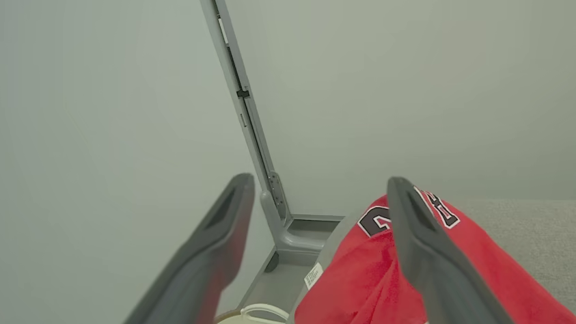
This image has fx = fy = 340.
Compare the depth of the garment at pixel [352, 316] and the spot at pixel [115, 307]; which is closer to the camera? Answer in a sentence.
I'd say the garment at pixel [352, 316].
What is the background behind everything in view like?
It is a plain, pale grey-green wall or panel.
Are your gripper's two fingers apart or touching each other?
Apart
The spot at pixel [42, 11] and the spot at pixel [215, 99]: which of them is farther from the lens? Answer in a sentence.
The spot at pixel [215, 99] is the more distant one.
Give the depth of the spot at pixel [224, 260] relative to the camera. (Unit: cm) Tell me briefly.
About 8.0 centimetres.
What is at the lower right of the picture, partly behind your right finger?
Red fabric with black-and-white lettering
